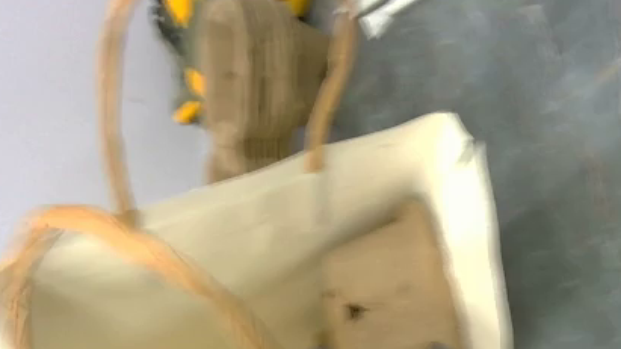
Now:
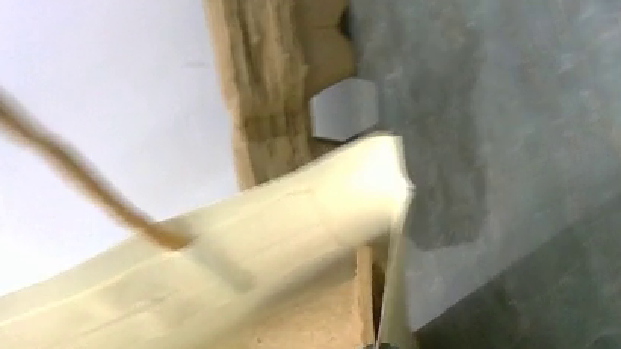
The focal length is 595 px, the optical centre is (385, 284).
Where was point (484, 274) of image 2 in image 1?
hidden
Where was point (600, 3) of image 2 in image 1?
[581, 70]
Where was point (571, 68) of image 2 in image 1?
[556, 110]
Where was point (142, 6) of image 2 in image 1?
[89, 40]
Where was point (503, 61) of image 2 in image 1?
[497, 105]
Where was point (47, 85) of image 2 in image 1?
out of view
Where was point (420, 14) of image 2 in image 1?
[418, 71]
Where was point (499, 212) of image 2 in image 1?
hidden
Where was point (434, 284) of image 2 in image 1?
hidden
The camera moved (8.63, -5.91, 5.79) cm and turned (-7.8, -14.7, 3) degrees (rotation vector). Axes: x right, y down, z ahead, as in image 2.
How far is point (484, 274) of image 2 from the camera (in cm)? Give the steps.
In image 1: hidden, so can't triangulate
Estimated depth ~ 27.0 cm
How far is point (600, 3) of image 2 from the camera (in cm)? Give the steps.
In image 1: (581, 70)
Lens distortion: small
Corrected for the turn = (581, 70) rotated by (7.8, 14.7, -3) degrees = (775, -81)
Parallax in x = 775 - 600 = 175 px
Pixels from centre = 775 - 385 = 390 px
Depth = (focal length * move right - pixels from centre * move ahead) / parallax = (595 * 8.63 - 390 * 5.79) / 175 = (5134.85 - 2258.1) / 175 = 2876.75 / 175 = 16.4 cm
